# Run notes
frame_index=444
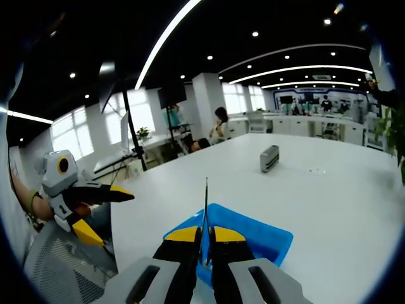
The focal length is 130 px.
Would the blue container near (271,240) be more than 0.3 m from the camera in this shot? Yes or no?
no
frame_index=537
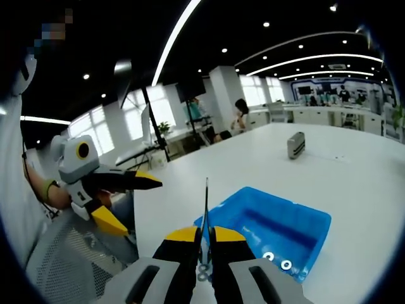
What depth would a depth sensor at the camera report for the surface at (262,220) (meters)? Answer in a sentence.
The surface at (262,220) appears at a camera distance of 0.20 m.
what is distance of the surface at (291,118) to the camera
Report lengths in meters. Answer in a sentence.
The estimated depth of the surface at (291,118) from the camera is 2.32 m.
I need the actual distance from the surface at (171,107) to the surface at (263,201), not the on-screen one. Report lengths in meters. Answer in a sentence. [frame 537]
The real-world distance between the surface at (171,107) and the surface at (263,201) is approximately 4.44 m.
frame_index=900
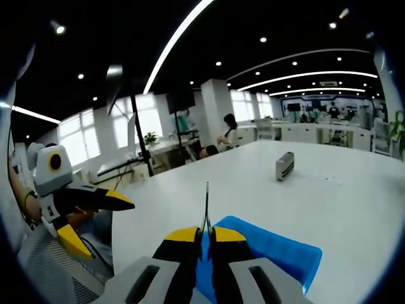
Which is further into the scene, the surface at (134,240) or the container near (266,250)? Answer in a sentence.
Ranking the surface at (134,240) and the container near (266,250) by depth, the farther comes out as the surface at (134,240).
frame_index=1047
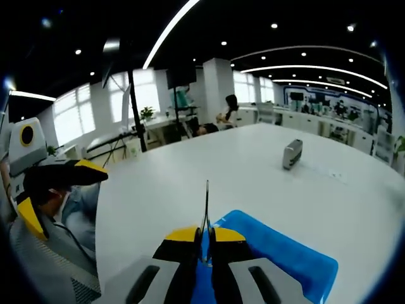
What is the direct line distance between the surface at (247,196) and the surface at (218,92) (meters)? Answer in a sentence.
Between the surface at (247,196) and the surface at (218,92), the distance is 3.86 m.
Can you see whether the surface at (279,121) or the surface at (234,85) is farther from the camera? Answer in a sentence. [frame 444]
When the surface at (279,121) and the surface at (234,85) are compared by camera distance, the farther is the surface at (234,85).
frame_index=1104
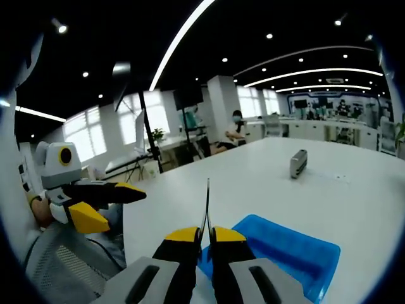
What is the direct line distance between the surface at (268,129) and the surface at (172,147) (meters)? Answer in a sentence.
Between the surface at (268,129) and the surface at (172,147), the distance is 2.13 m.
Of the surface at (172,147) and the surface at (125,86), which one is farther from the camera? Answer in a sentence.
Comparing the surface at (172,147) and the surface at (125,86), the more distant object is the surface at (172,147).
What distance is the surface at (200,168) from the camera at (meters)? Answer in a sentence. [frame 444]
The estimated depth of the surface at (200,168) from the camera is 0.59 m.
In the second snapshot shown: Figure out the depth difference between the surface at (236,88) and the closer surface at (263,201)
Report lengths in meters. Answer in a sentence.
Subtracting the depth of the surface at (263,201) from that of the surface at (236,88) gives 3.46 m.
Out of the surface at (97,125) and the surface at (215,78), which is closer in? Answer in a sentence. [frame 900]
Of the surface at (97,125) and the surface at (215,78), nearest the camera position is the surface at (97,125).
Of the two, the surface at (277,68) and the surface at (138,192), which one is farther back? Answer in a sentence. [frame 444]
Between the surface at (277,68) and the surface at (138,192), the greater distance from the camera belongs to the surface at (277,68).
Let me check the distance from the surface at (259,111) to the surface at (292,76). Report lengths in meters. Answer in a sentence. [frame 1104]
distance from the surface at (259,111) to the surface at (292,76) is roughly 2.33 m
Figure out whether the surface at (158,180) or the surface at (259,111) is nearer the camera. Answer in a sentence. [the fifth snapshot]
Checking the surface at (259,111) against the surface at (158,180), the one with less depth is the surface at (158,180).
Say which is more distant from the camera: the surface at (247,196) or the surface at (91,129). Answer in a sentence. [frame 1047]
Between the surface at (91,129) and the surface at (247,196), the one that lies farther from the camera is the surface at (91,129).
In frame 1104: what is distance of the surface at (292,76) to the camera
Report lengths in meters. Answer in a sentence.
Looking through the camera, the surface at (292,76) is about 3.71 m away.
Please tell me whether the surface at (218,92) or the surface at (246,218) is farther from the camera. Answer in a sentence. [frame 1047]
As for the surface at (218,92) and the surface at (246,218), the farther away is the surface at (218,92).
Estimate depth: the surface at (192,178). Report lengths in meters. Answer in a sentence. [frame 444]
The estimated depth of the surface at (192,178) from the camera is 0.50 m.
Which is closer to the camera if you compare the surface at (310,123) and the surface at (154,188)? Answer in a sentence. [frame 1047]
Of the surface at (310,123) and the surface at (154,188), the lower depth value goes to the surface at (154,188).
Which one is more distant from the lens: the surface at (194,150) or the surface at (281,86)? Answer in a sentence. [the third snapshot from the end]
Of the two, the surface at (194,150) and the surface at (281,86), the farther is the surface at (281,86).
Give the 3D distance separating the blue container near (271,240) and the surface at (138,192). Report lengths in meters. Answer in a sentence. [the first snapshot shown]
The direct distance between the blue container near (271,240) and the surface at (138,192) works out to 0.47 m.
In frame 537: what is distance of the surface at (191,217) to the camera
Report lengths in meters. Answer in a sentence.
The estimated depth of the surface at (191,217) from the camera is 0.27 m.
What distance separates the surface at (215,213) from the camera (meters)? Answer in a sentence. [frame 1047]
The range from the camera to the surface at (215,213) is 0.23 m.
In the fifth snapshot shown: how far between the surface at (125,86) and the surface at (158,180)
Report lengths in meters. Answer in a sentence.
The segment joining the surface at (125,86) and the surface at (158,180) has a length of 0.51 m.
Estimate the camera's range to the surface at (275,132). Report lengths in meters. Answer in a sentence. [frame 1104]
The distance between the lens and the surface at (275,132) is 2.57 m.
